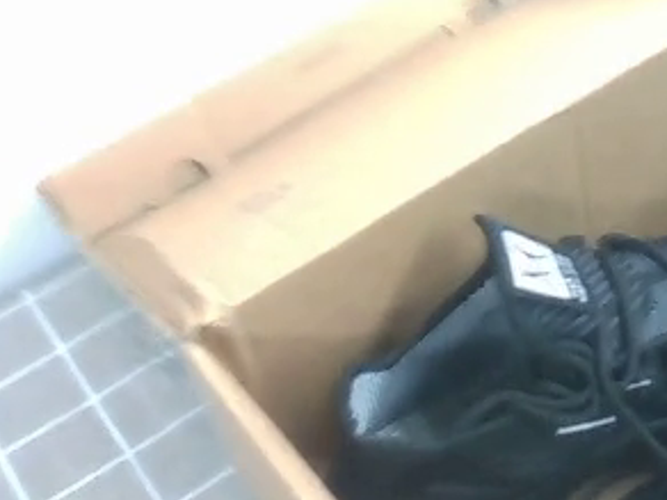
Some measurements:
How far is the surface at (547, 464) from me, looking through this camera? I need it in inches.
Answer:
20.8in.
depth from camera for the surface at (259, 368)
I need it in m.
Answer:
0.553m.
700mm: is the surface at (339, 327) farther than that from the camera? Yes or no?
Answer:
No.
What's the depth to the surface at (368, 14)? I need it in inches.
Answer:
27.7in.
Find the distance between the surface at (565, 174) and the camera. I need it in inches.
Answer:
23.2in.
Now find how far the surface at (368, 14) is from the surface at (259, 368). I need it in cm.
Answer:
23.1cm.
